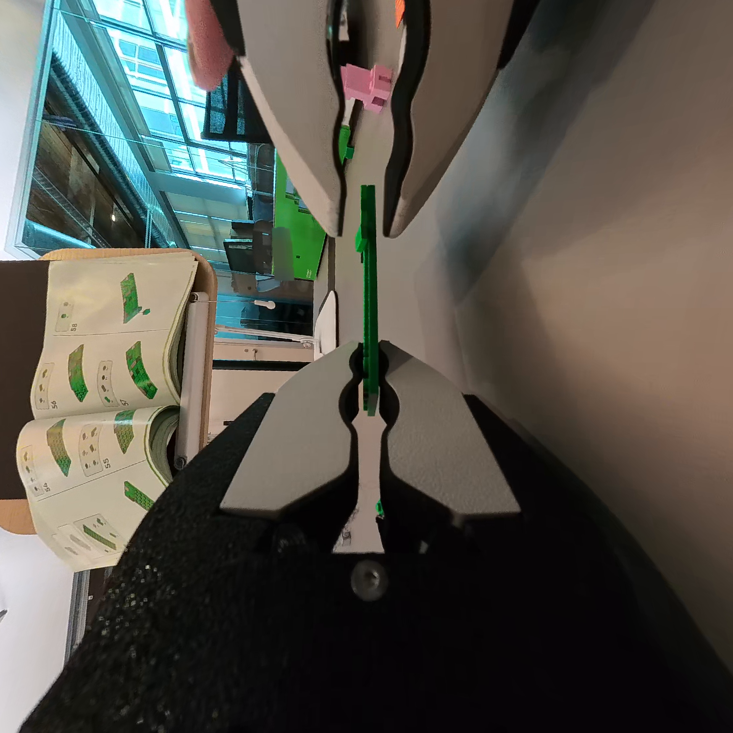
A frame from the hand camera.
### The green Lego plate located at (368, 301) is it farther from camera than the grey table located at (594, 277)?
Yes

### Can you estimate how far the grey table located at (594, 277) is from pixel (284, 157) (millimetres)?
98 millimeters

### Pixel (66, 629): how much farther than pixel (284, 157) (millimetres)?
2727 millimeters

### Identify the one closer to the camera: pixel (149, 257) or pixel (648, 263).
Pixel (648, 263)

### Please report the distance between the lens and pixel (15, 39). Answer in millimetres.
2231 millimeters

### For this image, determine the depth of pixel (7, 17). Answer in millimetres.
2234 millimeters

### Pixel (279, 523) closer than 100 millimeters to the lens?
Yes

